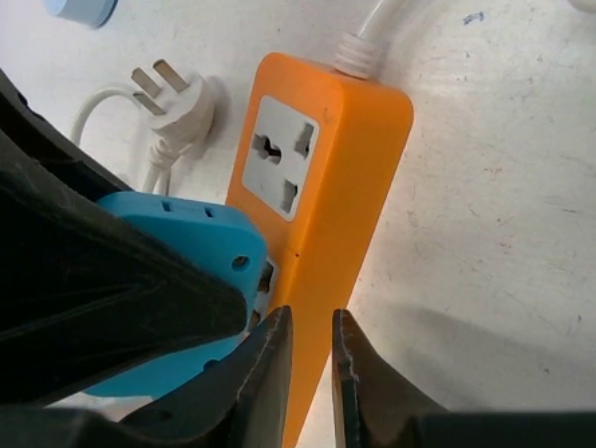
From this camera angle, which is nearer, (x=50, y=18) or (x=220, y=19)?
(x=220, y=19)

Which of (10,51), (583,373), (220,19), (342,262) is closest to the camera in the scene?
(583,373)

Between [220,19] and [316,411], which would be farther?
[220,19]

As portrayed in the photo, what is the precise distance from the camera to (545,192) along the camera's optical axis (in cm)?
13.6

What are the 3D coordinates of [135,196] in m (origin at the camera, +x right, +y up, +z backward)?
(-0.046, 0.007, -0.152)

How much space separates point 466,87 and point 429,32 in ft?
0.08

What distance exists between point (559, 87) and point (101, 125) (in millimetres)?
341

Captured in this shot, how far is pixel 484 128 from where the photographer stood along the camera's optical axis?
151 mm

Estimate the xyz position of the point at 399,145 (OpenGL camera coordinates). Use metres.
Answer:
(0.033, 0.025, -0.172)

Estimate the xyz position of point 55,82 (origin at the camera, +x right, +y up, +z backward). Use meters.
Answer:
(-0.215, 0.125, -0.488)

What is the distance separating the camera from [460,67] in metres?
0.16

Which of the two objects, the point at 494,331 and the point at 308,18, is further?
the point at 308,18

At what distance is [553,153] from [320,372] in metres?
0.12

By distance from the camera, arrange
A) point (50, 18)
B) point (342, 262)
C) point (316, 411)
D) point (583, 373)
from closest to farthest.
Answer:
point (583, 373) → point (342, 262) → point (316, 411) → point (50, 18)

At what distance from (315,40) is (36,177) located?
126 mm

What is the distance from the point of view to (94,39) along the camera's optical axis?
407mm

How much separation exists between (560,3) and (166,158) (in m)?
0.20

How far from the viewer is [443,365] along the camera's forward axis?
16.2 centimetres

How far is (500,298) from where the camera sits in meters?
0.15

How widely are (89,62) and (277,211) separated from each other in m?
0.31

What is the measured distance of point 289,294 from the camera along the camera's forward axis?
0.577 feet

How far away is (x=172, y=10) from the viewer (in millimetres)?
307

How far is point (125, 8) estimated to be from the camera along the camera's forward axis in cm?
36.0
